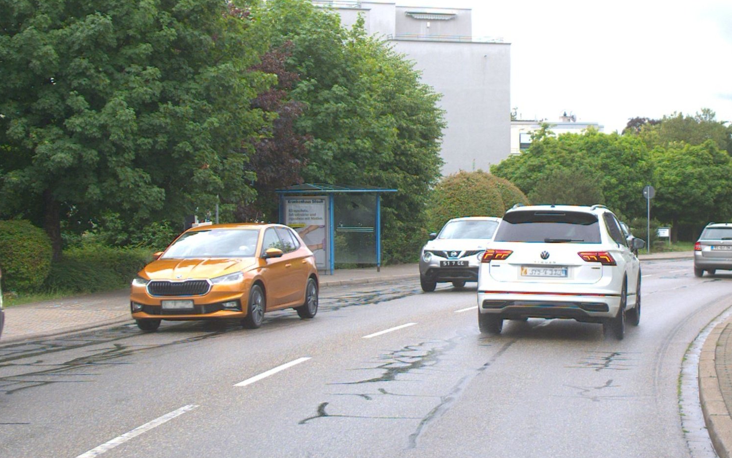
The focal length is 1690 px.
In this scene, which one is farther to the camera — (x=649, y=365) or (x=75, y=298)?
(x=75, y=298)

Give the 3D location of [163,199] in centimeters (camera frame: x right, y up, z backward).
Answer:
(-383, 55, -3194)

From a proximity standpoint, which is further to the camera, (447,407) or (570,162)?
(570,162)

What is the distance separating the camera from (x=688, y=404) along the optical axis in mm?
14290

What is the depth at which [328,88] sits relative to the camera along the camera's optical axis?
48.6m

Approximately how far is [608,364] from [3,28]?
17.7 m

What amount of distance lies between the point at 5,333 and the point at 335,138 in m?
32.9

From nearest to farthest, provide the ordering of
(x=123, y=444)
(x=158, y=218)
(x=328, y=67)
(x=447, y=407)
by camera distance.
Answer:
(x=123, y=444)
(x=447, y=407)
(x=158, y=218)
(x=328, y=67)

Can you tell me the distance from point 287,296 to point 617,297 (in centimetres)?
546

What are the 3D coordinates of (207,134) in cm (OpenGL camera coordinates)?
(-306, 181, -3267)

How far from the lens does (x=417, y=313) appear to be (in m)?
26.2

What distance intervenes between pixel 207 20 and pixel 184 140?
2.48m

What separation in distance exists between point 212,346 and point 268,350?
131cm

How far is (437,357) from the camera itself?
18101 mm

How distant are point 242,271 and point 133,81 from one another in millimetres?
10005

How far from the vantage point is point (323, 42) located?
47.3 metres

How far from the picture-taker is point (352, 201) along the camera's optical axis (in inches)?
2101

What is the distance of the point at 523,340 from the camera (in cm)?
2051

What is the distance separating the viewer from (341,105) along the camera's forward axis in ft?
155

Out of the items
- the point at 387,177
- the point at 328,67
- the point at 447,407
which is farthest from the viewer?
the point at 387,177

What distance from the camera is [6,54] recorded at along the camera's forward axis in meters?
32.0

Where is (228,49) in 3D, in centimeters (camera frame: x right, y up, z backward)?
(-287, 374, -3535)
